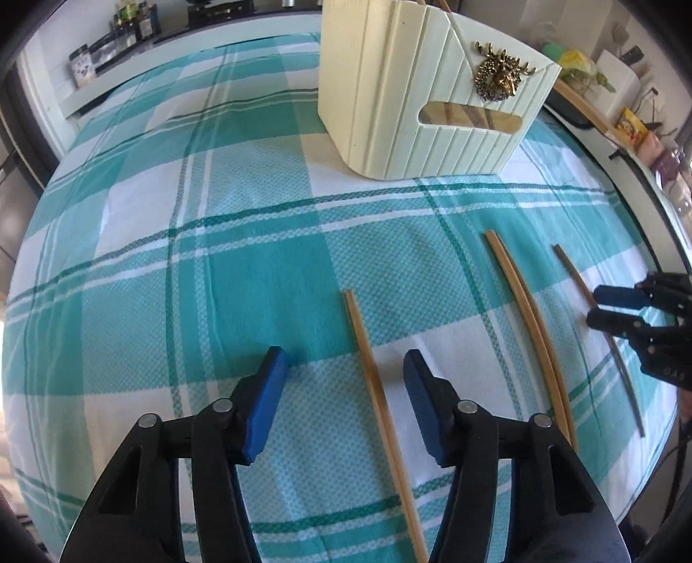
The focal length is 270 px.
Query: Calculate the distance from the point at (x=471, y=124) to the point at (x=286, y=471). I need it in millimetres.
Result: 228
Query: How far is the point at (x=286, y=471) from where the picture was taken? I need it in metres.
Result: 0.099
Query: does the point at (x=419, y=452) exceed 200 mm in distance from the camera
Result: No
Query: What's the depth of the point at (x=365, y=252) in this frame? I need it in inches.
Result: 5.9
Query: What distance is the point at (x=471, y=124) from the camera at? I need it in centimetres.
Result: 14.2
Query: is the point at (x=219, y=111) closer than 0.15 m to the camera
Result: No
